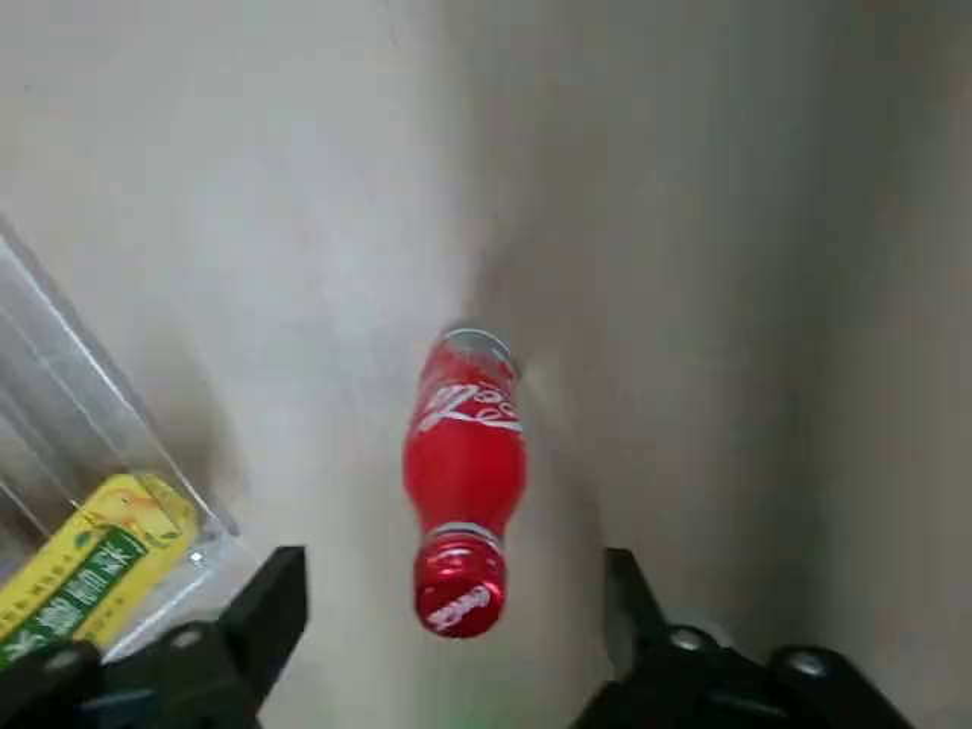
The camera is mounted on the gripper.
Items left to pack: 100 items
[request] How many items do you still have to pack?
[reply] 100 items
[request] Determine the physical width of the red cap at [460, 585].
[reply] 2.7 centimetres.
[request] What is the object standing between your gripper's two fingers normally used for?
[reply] Holding a drink
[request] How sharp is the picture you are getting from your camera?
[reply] The picture is rather soft and slightly blurry.
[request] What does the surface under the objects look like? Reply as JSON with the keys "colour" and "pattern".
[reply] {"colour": "pale grey-beige", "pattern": "plain"}
[request] depth of the red cap at [460, 585]
[reply] 17.4 centimetres.
